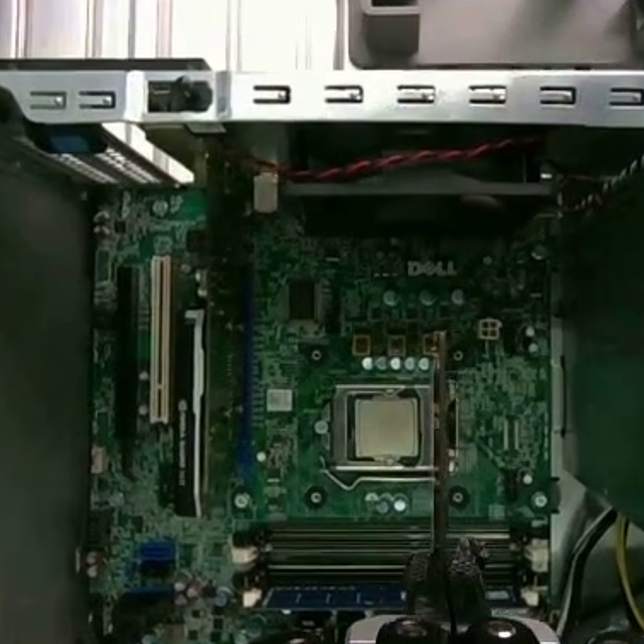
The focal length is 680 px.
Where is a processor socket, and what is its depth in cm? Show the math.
Pixel: (381, 422)
Edges: (382, 385), (382, 470)
Size in the image = 470 - 385 = 85 px
Real size ≈ 4.5 cm
Depth = focal length * real size / size in the image = 680 * 4.5 / 85 = 36.0 cm
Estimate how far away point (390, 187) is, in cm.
21.9
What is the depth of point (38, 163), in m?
0.300
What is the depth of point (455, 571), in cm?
15.3
